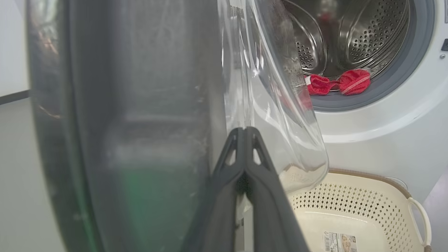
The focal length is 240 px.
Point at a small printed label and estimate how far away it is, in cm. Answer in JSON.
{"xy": [339, 242], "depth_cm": 59.1}
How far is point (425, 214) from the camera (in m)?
0.508
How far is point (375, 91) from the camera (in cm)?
50.3
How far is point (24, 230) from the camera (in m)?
0.576
